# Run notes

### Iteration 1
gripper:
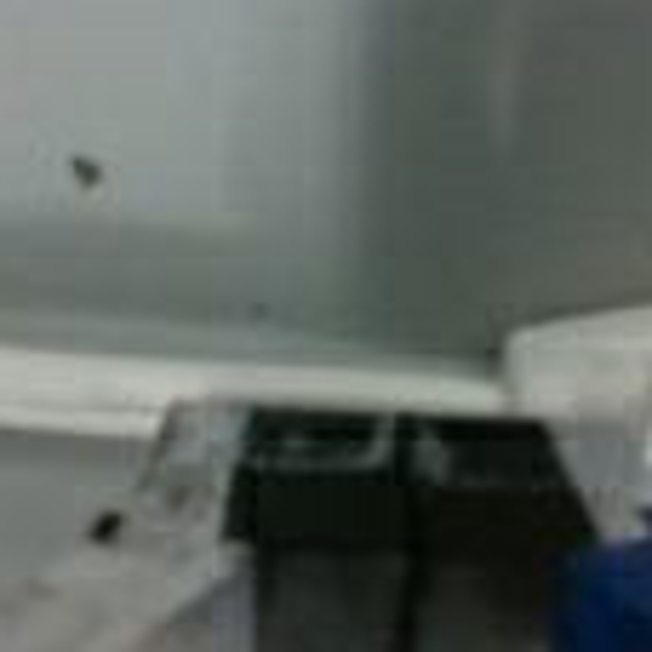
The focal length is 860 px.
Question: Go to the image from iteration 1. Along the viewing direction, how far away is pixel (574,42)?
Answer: 0.064 m.

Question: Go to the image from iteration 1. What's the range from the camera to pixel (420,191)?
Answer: 0.069 m.


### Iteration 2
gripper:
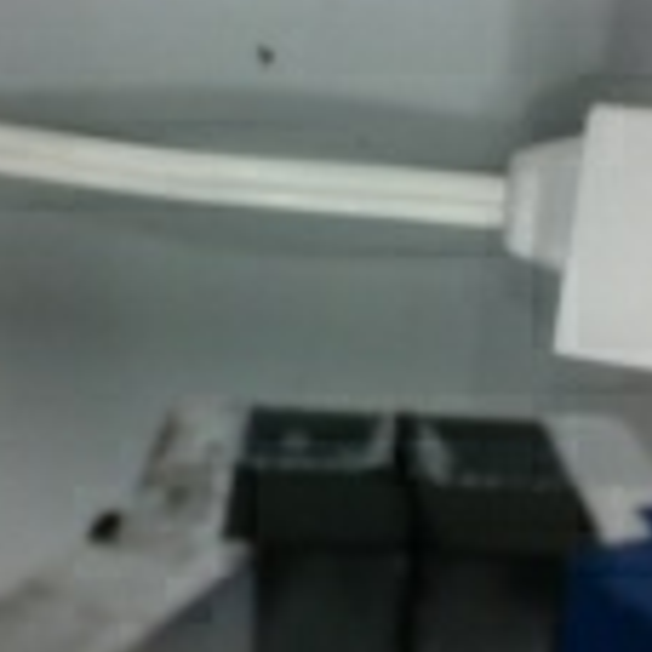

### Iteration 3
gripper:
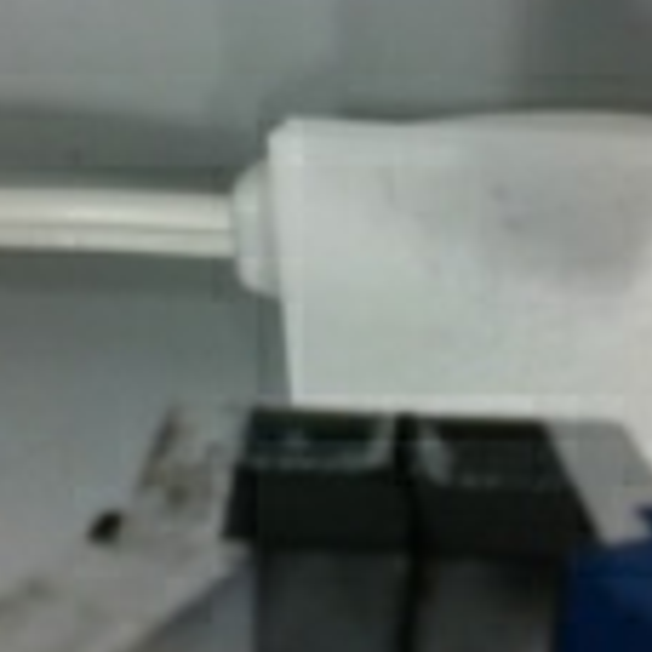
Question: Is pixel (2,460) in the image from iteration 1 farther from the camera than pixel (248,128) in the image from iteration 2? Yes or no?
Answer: No.

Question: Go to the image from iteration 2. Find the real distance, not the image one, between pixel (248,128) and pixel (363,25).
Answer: 0.021 m.

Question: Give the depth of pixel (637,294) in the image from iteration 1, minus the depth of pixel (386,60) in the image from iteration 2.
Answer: -0.047 m.

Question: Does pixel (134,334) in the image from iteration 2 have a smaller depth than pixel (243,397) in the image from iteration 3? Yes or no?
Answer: No.

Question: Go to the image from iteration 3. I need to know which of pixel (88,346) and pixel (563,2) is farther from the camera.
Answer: Pixel (88,346).

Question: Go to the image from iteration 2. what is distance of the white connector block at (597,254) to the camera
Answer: 0.101 m.

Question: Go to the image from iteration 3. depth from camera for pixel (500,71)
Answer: 0.092 m.

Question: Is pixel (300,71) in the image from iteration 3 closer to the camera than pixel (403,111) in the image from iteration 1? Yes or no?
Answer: No.

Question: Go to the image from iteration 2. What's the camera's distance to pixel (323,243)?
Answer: 0.129 m.

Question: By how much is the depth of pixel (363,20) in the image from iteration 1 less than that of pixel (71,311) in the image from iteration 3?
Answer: 0.050 m.

